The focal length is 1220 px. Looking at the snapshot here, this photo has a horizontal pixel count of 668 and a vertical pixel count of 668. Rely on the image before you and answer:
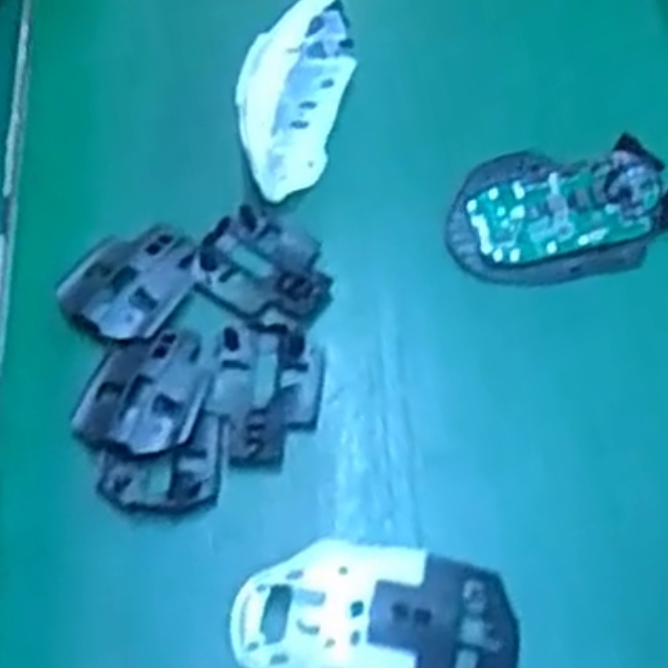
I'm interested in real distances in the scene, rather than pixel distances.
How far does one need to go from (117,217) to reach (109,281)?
0.040 m

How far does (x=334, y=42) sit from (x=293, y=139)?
61mm

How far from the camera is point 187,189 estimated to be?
24.47 inches

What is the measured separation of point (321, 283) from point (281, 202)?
1.94 inches

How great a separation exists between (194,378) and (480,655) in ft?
0.582

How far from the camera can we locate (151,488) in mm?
569

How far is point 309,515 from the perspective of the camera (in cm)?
56.8

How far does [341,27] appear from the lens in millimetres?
646

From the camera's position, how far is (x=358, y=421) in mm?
582

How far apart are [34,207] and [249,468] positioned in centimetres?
17.9

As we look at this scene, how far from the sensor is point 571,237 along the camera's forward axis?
1.996ft

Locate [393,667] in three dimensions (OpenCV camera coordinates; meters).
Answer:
(0.025, 0.130, 0.508)

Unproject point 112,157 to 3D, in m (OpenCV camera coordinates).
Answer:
(-0.115, -0.092, 0.641)

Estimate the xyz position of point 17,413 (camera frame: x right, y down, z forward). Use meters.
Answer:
(-0.143, 0.034, 0.581)

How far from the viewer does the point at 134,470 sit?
22.28 inches

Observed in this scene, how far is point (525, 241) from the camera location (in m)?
0.609

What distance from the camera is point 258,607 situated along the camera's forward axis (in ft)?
1.767
